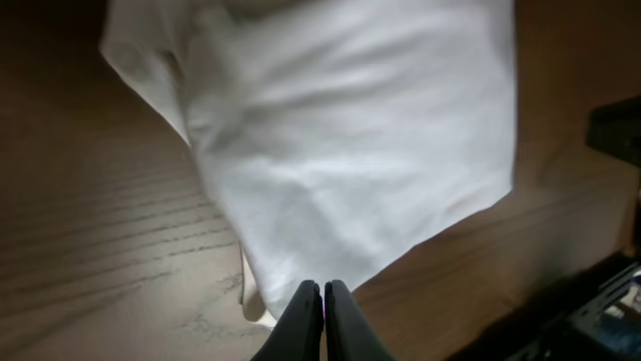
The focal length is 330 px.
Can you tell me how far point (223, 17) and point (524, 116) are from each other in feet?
0.857

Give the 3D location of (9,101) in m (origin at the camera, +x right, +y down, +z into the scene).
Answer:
(-0.127, -0.032, 0.130)

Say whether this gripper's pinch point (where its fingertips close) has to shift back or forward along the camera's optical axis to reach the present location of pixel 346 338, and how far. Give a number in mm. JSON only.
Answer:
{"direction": "back", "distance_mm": 34}

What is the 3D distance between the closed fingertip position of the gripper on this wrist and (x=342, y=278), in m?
0.095

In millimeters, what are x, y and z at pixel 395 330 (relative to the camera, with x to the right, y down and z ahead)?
(62, 130, 282)

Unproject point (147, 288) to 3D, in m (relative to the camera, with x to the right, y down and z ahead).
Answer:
(-0.096, 0.058, 0.175)

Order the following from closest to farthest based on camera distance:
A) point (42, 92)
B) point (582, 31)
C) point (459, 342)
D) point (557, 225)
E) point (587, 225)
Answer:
point (42, 92), point (582, 31), point (459, 342), point (557, 225), point (587, 225)

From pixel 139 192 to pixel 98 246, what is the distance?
0.109 ft

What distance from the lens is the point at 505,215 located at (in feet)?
1.019

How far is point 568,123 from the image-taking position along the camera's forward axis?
1.041 feet

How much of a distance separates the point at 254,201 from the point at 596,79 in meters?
0.359

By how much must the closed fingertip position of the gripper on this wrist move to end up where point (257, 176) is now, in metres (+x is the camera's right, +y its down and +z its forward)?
(-0.030, -0.036, 0.061)

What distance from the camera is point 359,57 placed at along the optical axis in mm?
168

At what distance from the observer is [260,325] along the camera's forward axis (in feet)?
0.708

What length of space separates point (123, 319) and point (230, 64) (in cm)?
14.6

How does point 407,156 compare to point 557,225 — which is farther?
point 557,225

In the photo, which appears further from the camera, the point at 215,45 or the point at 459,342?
the point at 459,342

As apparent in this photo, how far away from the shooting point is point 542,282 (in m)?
0.383

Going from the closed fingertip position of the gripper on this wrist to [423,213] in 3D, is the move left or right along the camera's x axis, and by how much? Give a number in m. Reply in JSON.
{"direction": "right", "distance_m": 0.067}

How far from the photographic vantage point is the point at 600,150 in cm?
14.9

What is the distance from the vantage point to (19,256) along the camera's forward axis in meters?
0.146

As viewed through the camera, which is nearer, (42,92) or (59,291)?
(42,92)

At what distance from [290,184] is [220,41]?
72mm

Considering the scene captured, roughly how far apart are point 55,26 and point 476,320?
0.399 metres

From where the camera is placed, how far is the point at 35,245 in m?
0.147

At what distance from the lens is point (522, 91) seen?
0.272m

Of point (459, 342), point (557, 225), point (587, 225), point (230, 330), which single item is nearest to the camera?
point (230, 330)
